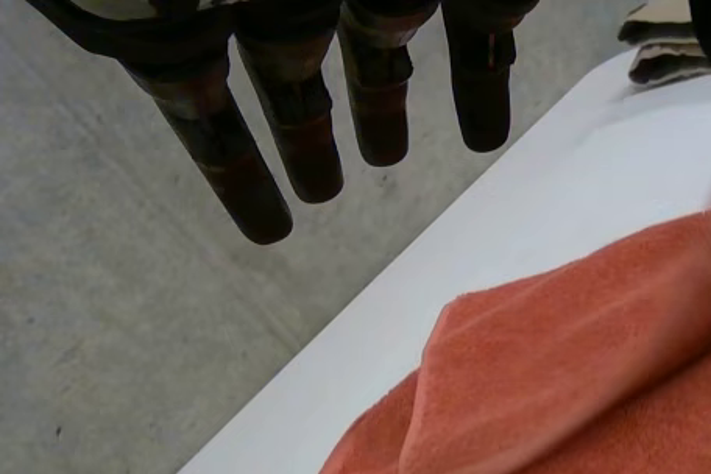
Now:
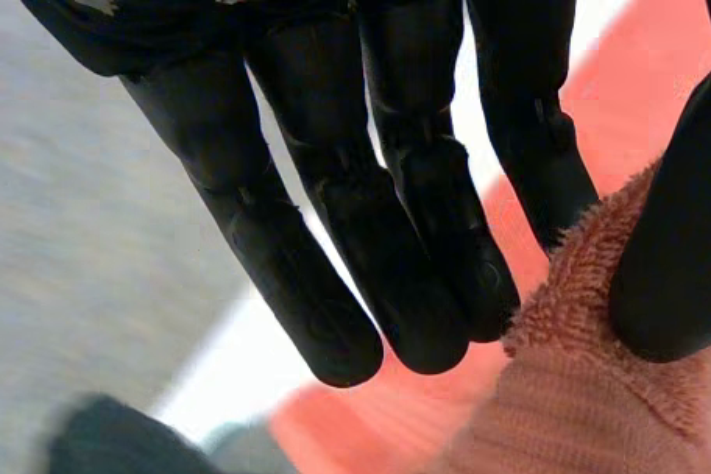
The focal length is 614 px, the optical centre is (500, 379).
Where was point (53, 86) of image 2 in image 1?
out of view
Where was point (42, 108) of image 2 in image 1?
out of view
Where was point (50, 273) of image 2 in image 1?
out of view
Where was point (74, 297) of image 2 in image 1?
out of view
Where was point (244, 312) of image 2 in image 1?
out of view
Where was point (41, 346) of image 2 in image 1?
out of view
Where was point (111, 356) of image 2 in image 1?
out of view
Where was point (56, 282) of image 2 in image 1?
out of view
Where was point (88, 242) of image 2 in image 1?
out of view
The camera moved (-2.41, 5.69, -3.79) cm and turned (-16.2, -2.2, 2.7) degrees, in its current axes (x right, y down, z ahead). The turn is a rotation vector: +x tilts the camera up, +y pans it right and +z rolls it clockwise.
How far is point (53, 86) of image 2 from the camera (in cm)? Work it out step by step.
In image 1: out of view, so can't triangulate
Depth by eye ~ 50.8 cm
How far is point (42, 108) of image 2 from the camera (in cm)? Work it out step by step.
In image 1: out of view, so can't triangulate
Depth by eye ~ 50.8 cm
